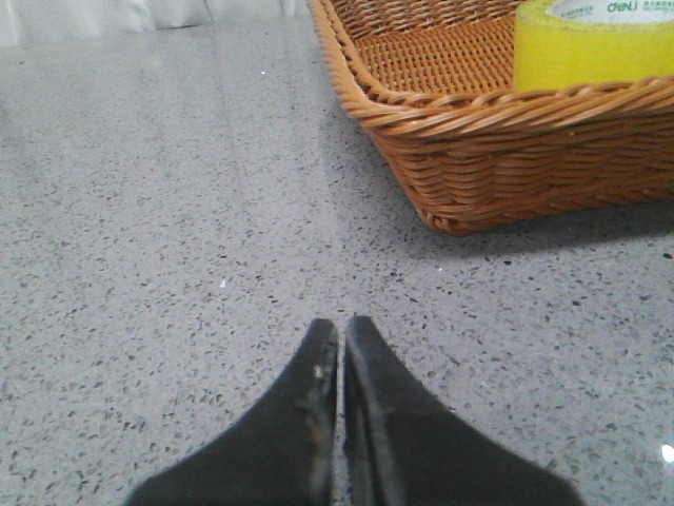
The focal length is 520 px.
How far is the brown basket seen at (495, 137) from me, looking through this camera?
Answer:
Approximately 17cm
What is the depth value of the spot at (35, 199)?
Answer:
Approximately 28cm
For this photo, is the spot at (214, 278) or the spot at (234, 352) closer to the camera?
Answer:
The spot at (234, 352)
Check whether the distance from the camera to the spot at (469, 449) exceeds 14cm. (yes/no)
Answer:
No
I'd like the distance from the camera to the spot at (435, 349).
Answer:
Approximately 17cm
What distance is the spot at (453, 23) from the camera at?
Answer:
Approximately 44cm
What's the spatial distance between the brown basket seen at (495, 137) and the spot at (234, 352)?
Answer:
Approximately 11cm
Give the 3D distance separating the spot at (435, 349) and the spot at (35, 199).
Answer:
Approximately 23cm
